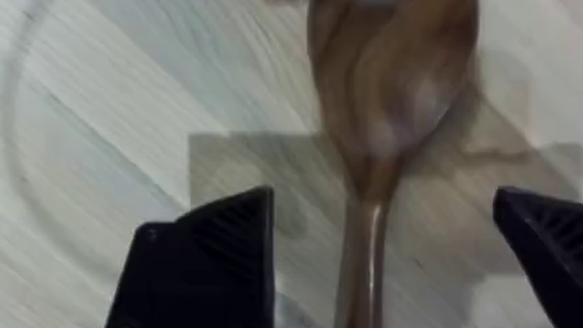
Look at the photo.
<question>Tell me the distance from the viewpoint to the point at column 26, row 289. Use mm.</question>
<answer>255 mm</answer>
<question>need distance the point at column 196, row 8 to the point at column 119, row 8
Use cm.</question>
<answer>3.5 cm</answer>
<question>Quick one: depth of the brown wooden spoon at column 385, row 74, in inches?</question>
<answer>7.5 in</answer>
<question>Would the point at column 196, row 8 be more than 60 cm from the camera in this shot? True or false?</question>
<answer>false</answer>
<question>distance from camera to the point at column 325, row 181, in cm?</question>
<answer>23.5 cm</answer>
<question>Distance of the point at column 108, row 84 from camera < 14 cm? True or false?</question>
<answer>false</answer>
